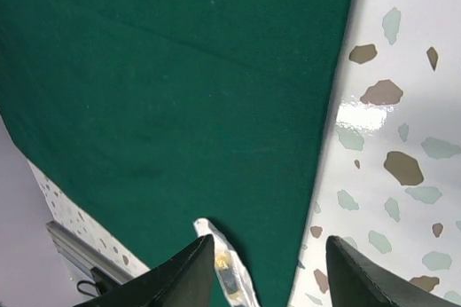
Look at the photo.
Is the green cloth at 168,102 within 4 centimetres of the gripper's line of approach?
No

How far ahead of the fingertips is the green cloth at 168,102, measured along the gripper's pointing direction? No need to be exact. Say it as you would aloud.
Fifteen centimetres

